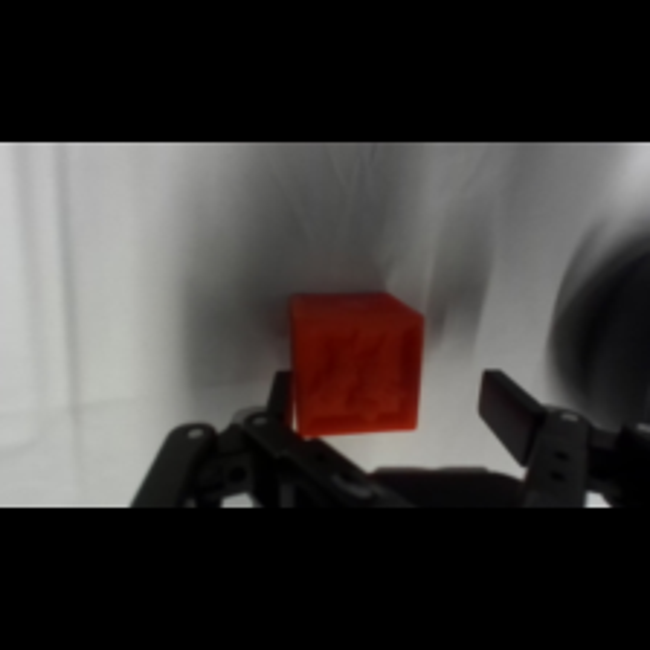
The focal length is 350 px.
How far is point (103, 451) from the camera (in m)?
0.19
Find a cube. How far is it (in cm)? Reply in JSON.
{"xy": [358, 361], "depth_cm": 14.3}
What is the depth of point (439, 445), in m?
0.22
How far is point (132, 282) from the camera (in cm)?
17.2
